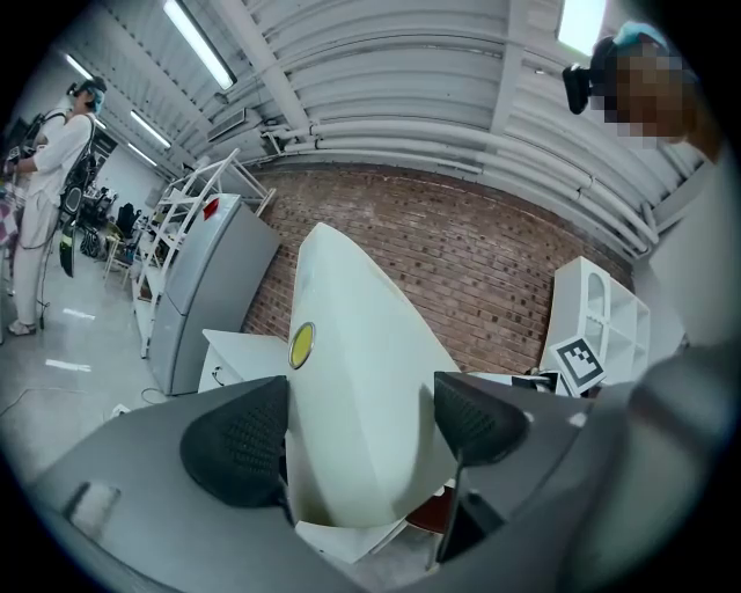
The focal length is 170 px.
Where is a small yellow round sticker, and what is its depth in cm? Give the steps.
Pixel: (302, 342)
Endpoints: (298, 368), (305, 323)
Size in the image = √((305 − 298)² + (368 − 323)²) = 46 px
Real size ≈ 2.7 cm
Depth = focal length × real size / size in the image = 170 × 2.7 / 46 = 10.0 cm
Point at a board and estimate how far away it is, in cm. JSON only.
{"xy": [354, 394], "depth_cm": 6.9}
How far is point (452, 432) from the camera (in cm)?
6.8
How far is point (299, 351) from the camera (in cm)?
9.6
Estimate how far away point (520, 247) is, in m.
1.016
